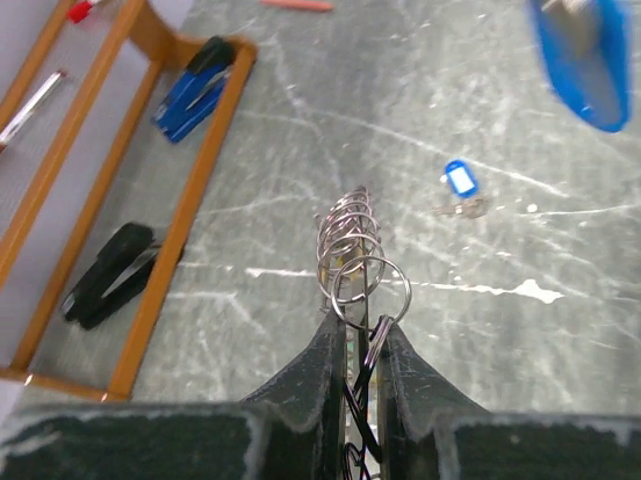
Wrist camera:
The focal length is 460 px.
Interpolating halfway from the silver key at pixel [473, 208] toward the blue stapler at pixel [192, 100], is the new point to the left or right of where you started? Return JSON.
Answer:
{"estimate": "left"}
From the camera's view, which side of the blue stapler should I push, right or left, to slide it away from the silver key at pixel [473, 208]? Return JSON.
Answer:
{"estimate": "right"}
